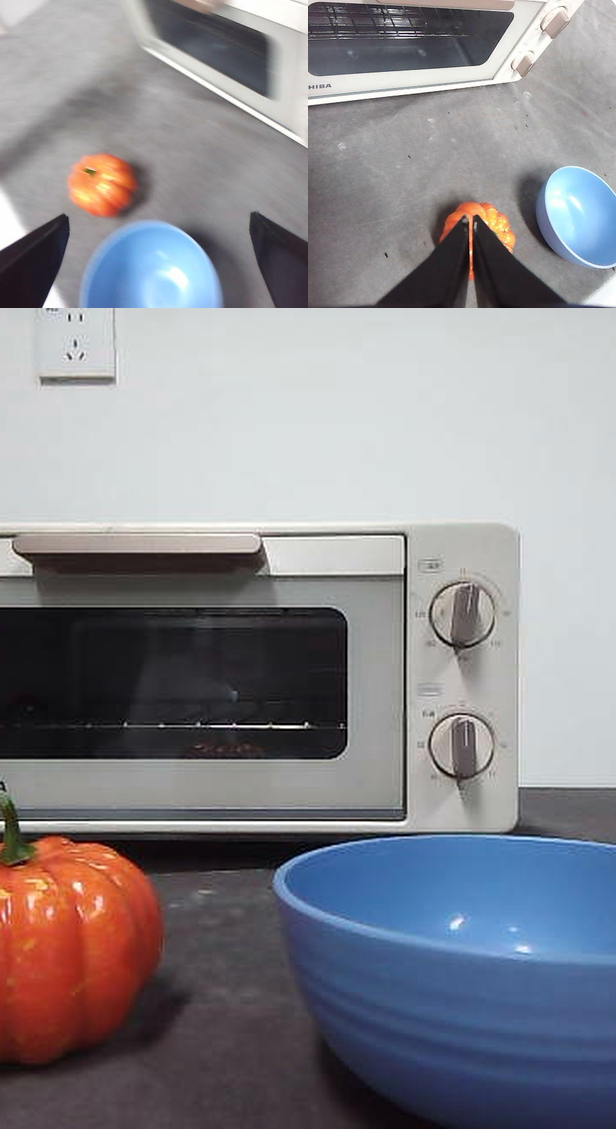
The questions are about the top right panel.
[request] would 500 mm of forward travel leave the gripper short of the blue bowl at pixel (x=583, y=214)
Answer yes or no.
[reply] No
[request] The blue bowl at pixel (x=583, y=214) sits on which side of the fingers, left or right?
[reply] right
